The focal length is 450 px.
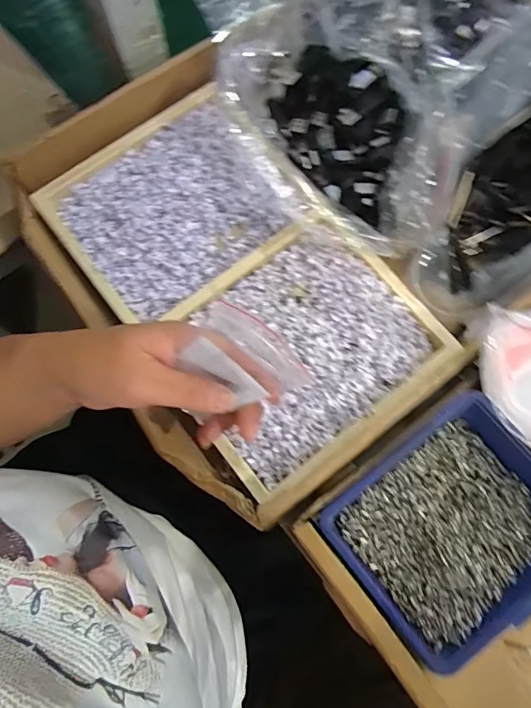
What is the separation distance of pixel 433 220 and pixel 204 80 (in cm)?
24.1

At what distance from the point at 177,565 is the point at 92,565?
0.13 meters

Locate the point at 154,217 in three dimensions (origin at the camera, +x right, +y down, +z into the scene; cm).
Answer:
(-9.2, -11.4, 37.9)

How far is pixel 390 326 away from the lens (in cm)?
36.0

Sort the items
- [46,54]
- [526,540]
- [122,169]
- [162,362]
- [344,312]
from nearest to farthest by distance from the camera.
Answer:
1. [162,362]
2. [526,540]
3. [344,312]
4. [122,169]
5. [46,54]

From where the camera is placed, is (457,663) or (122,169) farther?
(122,169)

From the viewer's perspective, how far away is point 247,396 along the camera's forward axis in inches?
10.53

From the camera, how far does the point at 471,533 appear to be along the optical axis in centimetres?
31.4

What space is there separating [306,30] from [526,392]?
1.105 ft

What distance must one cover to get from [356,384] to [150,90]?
0.30 metres

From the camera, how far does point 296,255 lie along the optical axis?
384 mm

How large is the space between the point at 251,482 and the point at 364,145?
1.037ft

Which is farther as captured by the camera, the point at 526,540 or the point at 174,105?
the point at 174,105

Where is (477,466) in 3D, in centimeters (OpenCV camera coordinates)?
(14.8, 7.9, 31.7)

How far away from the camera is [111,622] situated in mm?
252

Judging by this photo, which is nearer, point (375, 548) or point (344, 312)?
point (375, 548)

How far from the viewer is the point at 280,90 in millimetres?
400

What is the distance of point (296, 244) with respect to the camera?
15.21 inches

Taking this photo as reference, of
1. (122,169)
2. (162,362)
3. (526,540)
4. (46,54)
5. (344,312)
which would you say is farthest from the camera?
(46,54)

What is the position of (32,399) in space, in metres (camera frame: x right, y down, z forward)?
(-0.149, 0.029, 0.290)

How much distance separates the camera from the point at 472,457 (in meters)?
0.32

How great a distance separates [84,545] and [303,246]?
276mm

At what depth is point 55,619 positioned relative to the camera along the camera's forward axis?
23.6 centimetres
